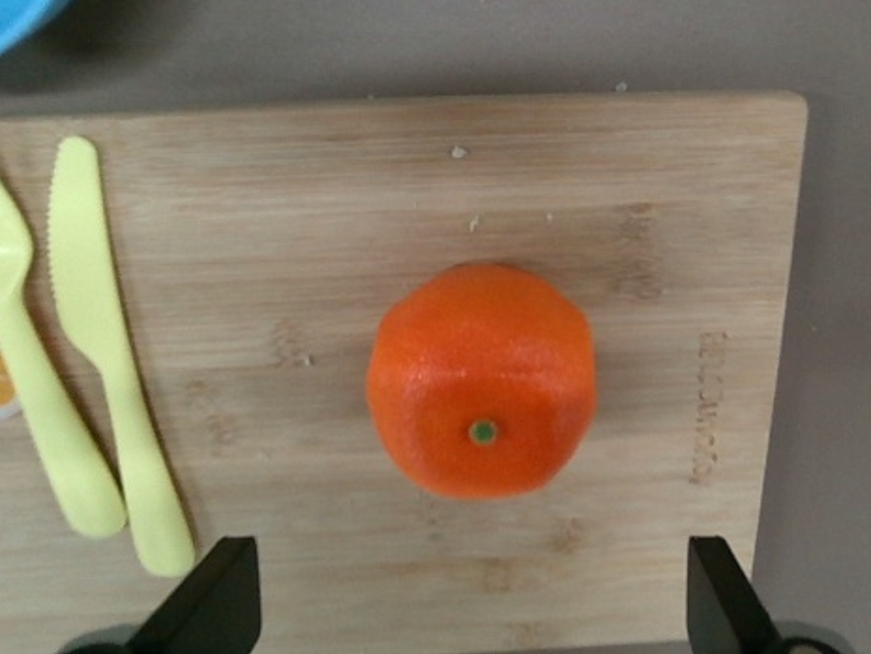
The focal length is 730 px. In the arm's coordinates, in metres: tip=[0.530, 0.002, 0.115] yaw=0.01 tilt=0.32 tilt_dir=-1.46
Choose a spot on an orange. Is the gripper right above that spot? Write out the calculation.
Orange: at (480, 383)
Where the gripper would land: (478, 428)
Offset right in the picture ≈ 0.001 m
Offset up in the picture ≈ 0.013 m
Picture right, in the arm's axes = (cos(yaw), sin(yaw)) = (cos(0.01), sin(0.01)) = (1.000, 0.010)
Picture up, in the arm's axes = (-sin(yaw), cos(yaw)) = (-0.010, 1.000)
Move = offset right × picture right + offset up × picture up = 0.001 × (1.000, 0.010) + 0.013 × (-0.010, 1.000) = (0.001, 0.013) m
Goal = tip + move = (0.530, 0.002) + (0.001, 0.013) = (0.531, 0.015) m
Distance to move = √(0.001² + 0.013²) = 0.013 m
Lined up (within 0.02 m)? 0.013 < 0.02, so yes
